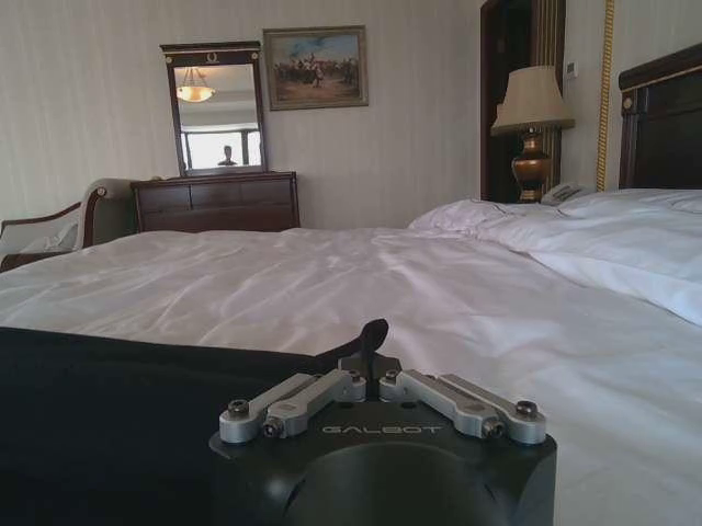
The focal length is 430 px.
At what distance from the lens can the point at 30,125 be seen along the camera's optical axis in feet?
10.881

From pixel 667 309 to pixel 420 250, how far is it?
20.91 inches

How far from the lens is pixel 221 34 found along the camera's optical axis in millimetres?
3321

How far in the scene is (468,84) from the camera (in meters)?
3.549

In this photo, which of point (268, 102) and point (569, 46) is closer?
point (569, 46)

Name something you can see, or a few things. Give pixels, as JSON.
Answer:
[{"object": "shirt", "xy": [132, 406]}]

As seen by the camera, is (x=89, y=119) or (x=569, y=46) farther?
(x=89, y=119)

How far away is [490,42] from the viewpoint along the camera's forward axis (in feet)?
11.041

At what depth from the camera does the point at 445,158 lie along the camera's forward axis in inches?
143.54

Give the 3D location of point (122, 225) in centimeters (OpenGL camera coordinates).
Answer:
(-167.3, 31.0, -319.3)

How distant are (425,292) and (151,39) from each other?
11.742 ft

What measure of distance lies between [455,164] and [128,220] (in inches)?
105.31

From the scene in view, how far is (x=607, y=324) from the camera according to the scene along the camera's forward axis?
435 mm

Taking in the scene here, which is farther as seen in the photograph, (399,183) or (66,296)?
(399,183)

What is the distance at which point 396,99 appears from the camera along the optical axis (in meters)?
3.529

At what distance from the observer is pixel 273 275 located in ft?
2.560

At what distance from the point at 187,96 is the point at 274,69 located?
72.0 centimetres

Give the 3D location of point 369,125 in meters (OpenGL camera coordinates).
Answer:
(0.185, 1.168, -3.552)
